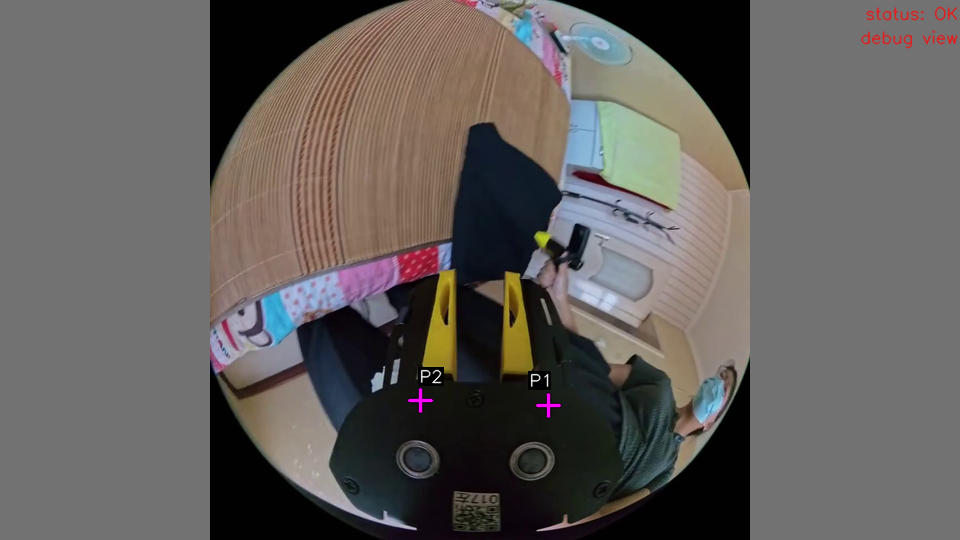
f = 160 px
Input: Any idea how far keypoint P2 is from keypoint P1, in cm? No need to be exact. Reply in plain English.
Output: Close to 5 cm.
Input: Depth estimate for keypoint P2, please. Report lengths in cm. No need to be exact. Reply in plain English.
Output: Looks like 4 cm.
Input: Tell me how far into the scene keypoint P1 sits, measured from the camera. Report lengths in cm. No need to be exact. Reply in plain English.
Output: That's 4 cm.
